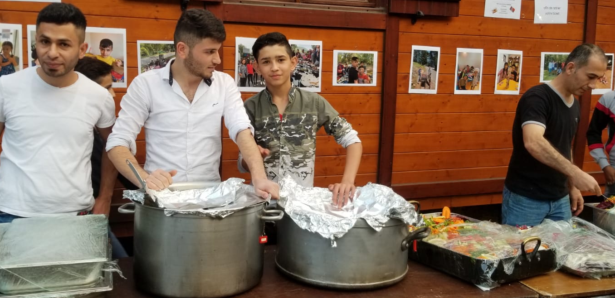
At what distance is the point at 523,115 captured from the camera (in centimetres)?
304

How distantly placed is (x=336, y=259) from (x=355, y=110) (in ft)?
7.69

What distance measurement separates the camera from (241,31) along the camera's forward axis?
12.2ft

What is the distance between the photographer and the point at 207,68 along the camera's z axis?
2361 millimetres

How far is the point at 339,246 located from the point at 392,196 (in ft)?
1.46

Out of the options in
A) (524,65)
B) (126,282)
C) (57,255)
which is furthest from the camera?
(524,65)

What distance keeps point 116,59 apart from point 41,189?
4.77 ft

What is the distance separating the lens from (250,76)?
3805mm

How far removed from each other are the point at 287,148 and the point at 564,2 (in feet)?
10.9

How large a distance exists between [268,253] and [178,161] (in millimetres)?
586

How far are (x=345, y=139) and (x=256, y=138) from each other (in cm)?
48

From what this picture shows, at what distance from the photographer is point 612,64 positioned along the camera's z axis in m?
5.02

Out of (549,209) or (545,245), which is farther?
(549,209)

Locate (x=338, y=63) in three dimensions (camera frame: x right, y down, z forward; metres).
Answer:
(0.23, -0.65, 4.02)

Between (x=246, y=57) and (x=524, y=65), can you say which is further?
(x=524, y=65)

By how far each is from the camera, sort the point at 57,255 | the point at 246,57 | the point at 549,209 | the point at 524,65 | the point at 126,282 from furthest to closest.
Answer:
1. the point at 524,65
2. the point at 246,57
3. the point at 549,209
4. the point at 126,282
5. the point at 57,255

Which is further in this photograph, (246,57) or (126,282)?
(246,57)

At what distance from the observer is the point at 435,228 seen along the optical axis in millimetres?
2453

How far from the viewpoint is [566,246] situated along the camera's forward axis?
2480 millimetres

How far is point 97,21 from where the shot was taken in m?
3.34

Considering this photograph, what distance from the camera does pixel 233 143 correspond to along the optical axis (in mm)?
3855

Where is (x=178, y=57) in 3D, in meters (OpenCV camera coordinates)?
(-0.57, -0.41, 2.39)

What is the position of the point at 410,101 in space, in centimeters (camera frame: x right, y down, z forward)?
(84, -38, 431)
